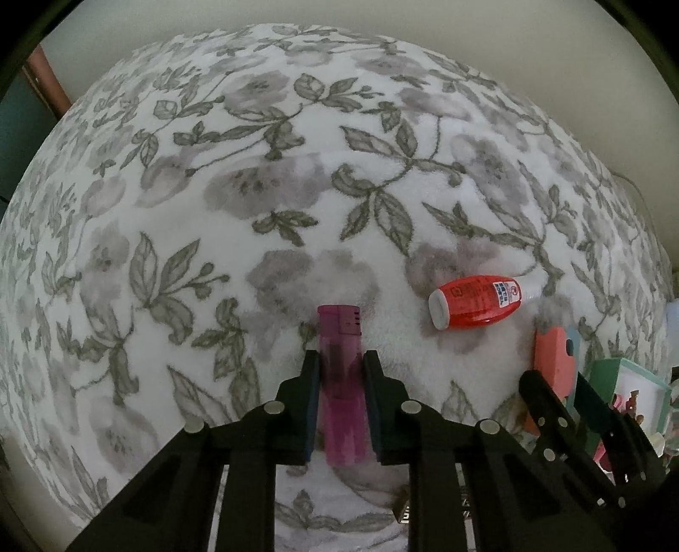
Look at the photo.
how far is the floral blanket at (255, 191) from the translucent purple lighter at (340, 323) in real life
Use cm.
9.4
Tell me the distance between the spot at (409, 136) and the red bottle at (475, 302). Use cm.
12.9
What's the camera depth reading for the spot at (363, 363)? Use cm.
11.4
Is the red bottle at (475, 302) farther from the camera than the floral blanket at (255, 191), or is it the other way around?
floral blanket
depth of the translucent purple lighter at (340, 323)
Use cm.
12.3
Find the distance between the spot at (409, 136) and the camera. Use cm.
16.4
